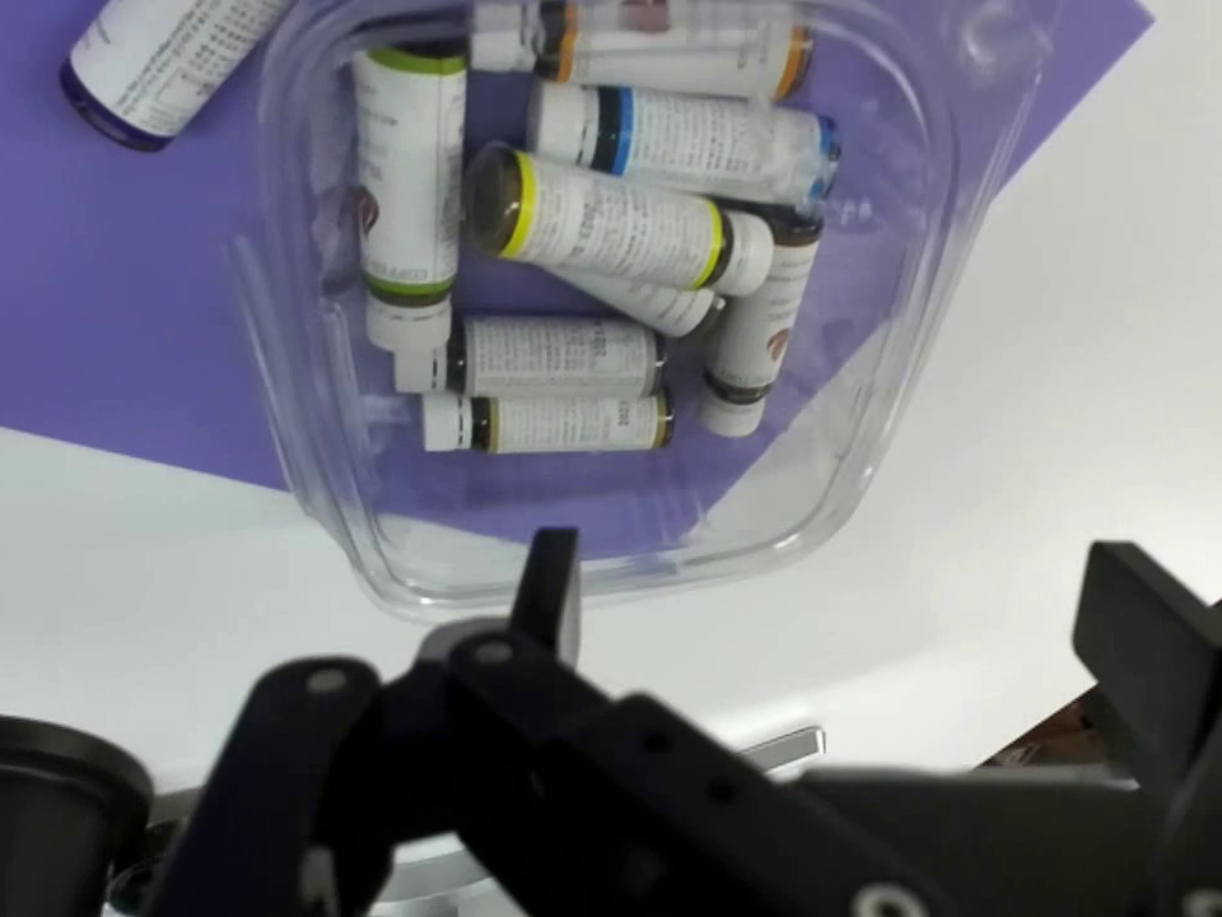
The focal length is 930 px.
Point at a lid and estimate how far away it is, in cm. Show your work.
Pixel: (742, 278)
Edge pixels: (737, 295), (752, 215)
Size in pixels = √((752 − 737)² + (295 − 215)²) = 81 px
Physical size ≈ 2.1 cm
Depth = focal length × physical size ÷ size in pixels = 930 × 2.1 ÷ 81 = 24.1 cm
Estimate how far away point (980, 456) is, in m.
0.39
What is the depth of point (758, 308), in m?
0.26
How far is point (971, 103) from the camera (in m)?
0.27
